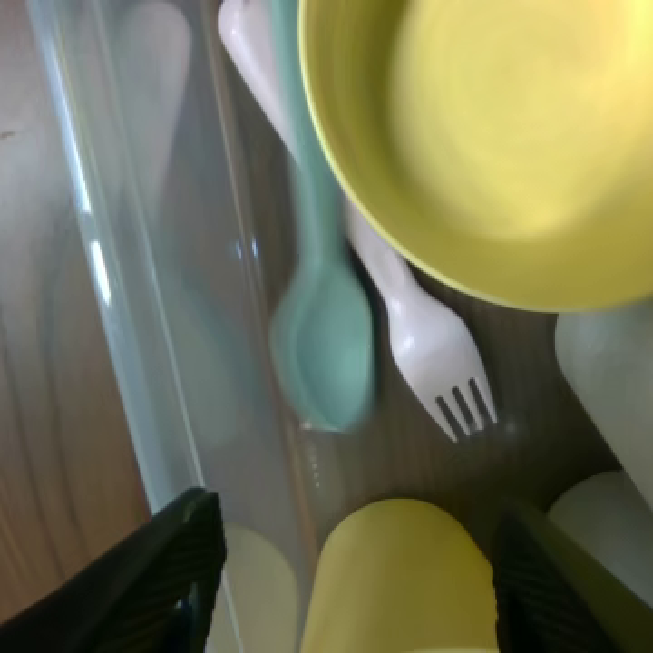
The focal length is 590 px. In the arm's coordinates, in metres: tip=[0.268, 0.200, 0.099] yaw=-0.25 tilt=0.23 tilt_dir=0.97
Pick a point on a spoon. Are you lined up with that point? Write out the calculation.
Spoon: pixel (321, 325)
Going straight down, the gripper lands at: (325, 353)
Offset right in the picture ≈ -0.002 m
Offset up in the picture ≈ 0.010 m
Picture right, in the arm's axes = (cos(yaw), sin(yaw)) = (cos(-0.25), sin(-0.25)) = (0.969, -0.247)
Picture up, in the arm's axes = (-sin(yaw), cos(yaw)) = (0.247, 0.969)
Move = offset right × picture right + offset up × picture up = -0.002 × (0.969, -0.247) + 0.010 × (0.247, 0.969) = (0.001, 0.010) m
Goal = tip + move = (0.268, 0.200) + (0.001, 0.010) = (0.269, 0.210) m
Length of the move = √(0.001² + 0.010²) = 0.010 m
Lined up (within 0.02 m)? 0.010 < 0.02, so yes
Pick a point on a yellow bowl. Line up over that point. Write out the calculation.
Yellow bowl: pixel (575, 142)
Going straight down, the gripper lands at: (325, 353)
Offset right in the picture ≈ 0.077 m
Offset up in the picture ≈ 0.071 m
Picture right, in the arm's axes = (cos(yaw), sin(yaw)) = (cos(-0.25), sin(-0.25)) = (0.969, -0.247)
Picture up, in the arm's axes = (-sin(yaw), cos(yaw)) = (0.247, 0.969)
Move = offset right × picture right + offset up × picture up = 0.077 × (0.969, -0.247) + 0.071 × (0.247, 0.969) = (0.092, 0.050) m
Goal = tip + move = (0.268, 0.200) + (0.092, 0.050) = (0.360, 0.250) m
Length of the move = √(0.092² + 0.050²) = 0.105 m
Already lined up (within 0.02 m)? 0.105 ≥ 0.02, so no
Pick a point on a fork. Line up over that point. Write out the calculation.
Fork: pixel (434, 347)
Going straight down, the gripper lands at: (325, 353)
Offset right in the picture ≈ 0.036 m
Offset up in the picture ≈ 0.004 m
Picture right, in the arm's axes = (cos(yaw), sin(yaw)) = (cos(-0.25), sin(-0.25)) = (0.969, -0.247)
Picture up, in the arm's axes = (-sin(yaw), cos(yaw)) = (0.247, 0.969)
Move = offset right × picture right + offset up × picture up = 0.036 × (0.969, -0.247) + 0.004 × (0.247, 0.969) = (0.036, -0.005) m
Goal = tip + move = (0.268, 0.200) + (0.036, -0.005) = (0.304, 0.195) m
Length of the move = √(0.036² + (-0.005)²) = 0.036 m
Already lined up (within 0.02 m)? 0.036 ≥ 0.02, so no
